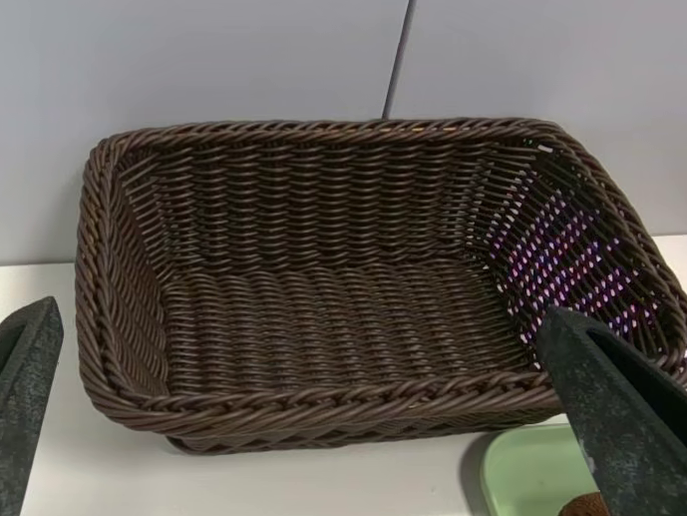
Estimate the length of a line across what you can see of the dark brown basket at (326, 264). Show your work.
True size ~ 29.6 cm
Edges: (76, 296), (663, 261)
Size in the image = sqrt((663 - 76)**2 + (296 - 261)**2) = 588 px
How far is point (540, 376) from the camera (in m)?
0.286
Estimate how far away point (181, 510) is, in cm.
34.3
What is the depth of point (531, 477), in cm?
35.9
